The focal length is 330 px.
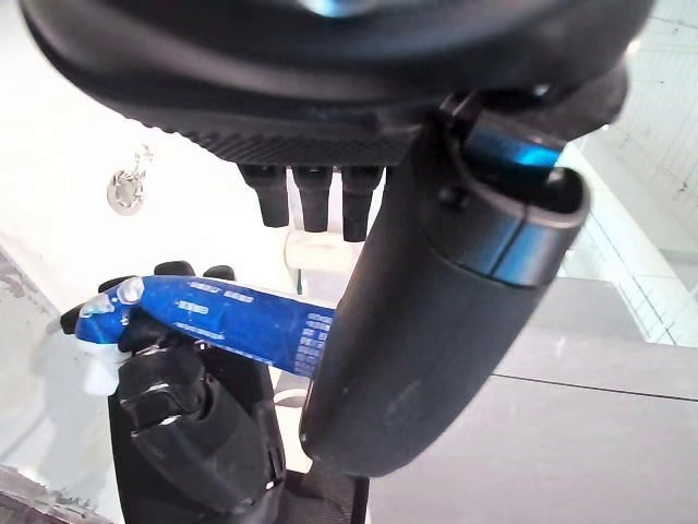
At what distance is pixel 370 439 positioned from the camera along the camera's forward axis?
0.270 ft

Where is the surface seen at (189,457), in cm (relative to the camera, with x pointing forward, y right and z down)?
(13.8, -6.8, 7.8)

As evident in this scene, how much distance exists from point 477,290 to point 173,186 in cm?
40.1

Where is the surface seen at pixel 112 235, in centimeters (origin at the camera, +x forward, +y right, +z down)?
(30.1, -21.8, -3.4)

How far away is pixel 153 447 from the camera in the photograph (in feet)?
0.441

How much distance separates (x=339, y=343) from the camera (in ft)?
0.253

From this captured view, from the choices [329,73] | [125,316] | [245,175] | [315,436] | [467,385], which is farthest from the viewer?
[125,316]

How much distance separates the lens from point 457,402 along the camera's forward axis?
0.236 ft

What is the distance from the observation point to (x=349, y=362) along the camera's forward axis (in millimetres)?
75

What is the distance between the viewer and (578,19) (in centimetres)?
3.9

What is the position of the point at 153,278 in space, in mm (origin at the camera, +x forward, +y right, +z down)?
(151, -91, 3)

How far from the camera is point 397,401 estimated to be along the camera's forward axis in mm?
72

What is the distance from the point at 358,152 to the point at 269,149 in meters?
0.020

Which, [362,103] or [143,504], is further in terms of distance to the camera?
[143,504]

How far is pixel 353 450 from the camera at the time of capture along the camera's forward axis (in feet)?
0.285

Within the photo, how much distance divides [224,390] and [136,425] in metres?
0.035

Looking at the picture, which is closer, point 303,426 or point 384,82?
point 384,82

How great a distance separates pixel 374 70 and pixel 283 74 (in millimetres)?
13

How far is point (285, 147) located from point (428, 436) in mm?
75

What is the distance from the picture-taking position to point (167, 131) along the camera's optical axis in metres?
0.061

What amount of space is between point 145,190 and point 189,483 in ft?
0.960

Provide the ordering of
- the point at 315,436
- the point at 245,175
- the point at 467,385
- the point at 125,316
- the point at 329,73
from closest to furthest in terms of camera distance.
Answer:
1. the point at 329,73
2. the point at 467,385
3. the point at 315,436
4. the point at 245,175
5. the point at 125,316

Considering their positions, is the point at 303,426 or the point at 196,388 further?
the point at 196,388
